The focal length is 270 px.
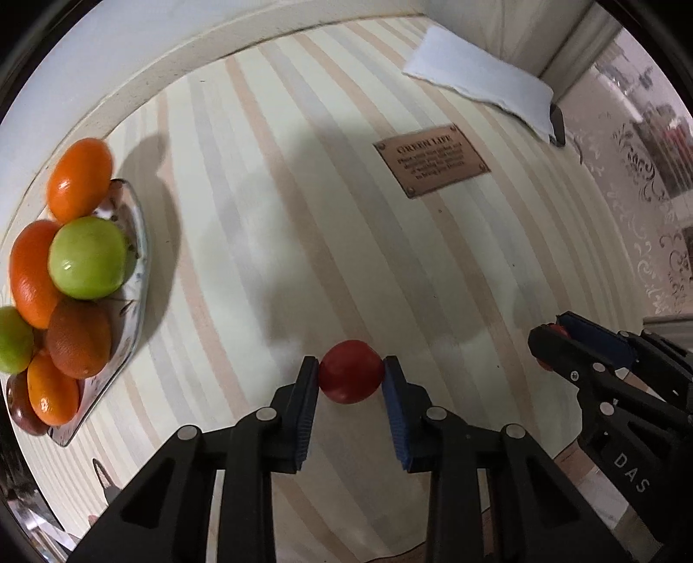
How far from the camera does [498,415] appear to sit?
0.462 ft

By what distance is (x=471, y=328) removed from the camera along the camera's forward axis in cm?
14.8

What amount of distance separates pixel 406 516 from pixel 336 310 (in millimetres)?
151

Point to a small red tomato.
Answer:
[350, 371]

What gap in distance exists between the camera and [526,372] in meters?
0.144

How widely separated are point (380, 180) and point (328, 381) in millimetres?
123

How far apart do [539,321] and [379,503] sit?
163 millimetres

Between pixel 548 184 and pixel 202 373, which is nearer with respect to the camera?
pixel 202 373

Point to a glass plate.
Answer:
(129, 269)

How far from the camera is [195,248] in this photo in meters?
0.151

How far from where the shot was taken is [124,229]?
0.134 meters

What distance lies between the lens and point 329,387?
114 mm

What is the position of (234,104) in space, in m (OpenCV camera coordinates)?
(-0.096, -0.160, 0.167)

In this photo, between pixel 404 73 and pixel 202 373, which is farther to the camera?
pixel 404 73

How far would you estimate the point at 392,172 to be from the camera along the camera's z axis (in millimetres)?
159

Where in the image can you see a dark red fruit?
(19, 411)

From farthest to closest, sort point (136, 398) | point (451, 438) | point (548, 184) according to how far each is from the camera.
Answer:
point (548, 184) → point (136, 398) → point (451, 438)

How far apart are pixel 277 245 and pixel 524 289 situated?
16.3 centimetres

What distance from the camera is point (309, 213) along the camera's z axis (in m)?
0.155

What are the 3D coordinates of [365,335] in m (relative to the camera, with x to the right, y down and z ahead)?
(0.010, 0.023, 0.146)
